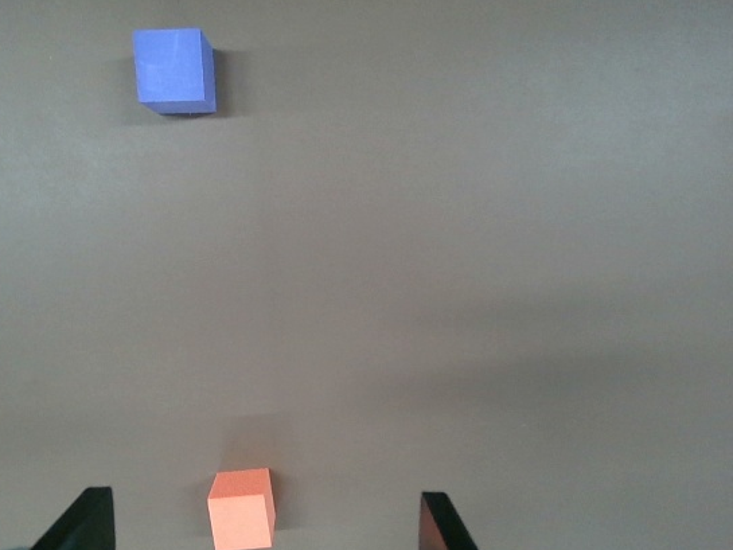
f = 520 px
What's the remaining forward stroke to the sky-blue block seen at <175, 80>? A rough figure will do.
0.33 m.
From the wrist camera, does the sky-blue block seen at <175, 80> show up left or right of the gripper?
Left.
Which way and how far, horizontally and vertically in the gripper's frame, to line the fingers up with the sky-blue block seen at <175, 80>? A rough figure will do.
0.10 m to the left, then 0.23 m up.
